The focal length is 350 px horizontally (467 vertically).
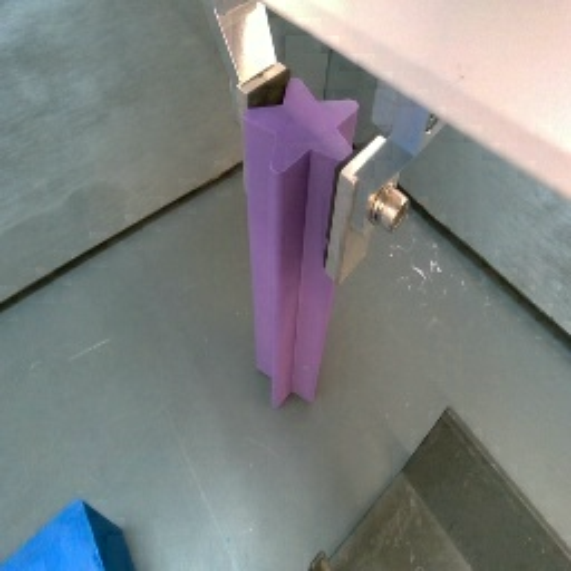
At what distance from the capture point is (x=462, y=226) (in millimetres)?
291

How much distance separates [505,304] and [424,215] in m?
0.088

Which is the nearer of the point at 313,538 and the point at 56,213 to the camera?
the point at 313,538

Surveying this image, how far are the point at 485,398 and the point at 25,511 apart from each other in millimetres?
294

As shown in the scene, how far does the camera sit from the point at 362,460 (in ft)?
0.710

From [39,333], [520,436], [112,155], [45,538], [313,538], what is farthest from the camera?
[112,155]

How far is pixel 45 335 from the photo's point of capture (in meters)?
0.262

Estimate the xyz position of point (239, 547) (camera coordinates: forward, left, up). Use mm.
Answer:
(194, 22, -109)

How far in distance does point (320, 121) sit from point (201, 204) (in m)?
0.220

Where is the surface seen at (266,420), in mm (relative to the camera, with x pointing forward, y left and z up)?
(230, 8, -65)

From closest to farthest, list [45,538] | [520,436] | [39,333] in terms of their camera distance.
[45,538] → [520,436] → [39,333]

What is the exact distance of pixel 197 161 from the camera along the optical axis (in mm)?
331

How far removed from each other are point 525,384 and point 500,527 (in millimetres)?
96

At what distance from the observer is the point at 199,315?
0.270 meters

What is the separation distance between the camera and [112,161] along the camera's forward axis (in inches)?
11.70

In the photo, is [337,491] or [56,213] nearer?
[337,491]

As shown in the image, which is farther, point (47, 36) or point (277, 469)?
point (47, 36)

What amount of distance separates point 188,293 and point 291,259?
15.4cm

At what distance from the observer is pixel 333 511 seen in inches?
7.98

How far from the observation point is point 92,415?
0.760ft

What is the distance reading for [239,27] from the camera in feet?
0.390

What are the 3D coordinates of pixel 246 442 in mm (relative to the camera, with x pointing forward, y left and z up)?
(223, 21, -74)

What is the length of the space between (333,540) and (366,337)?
0.352ft
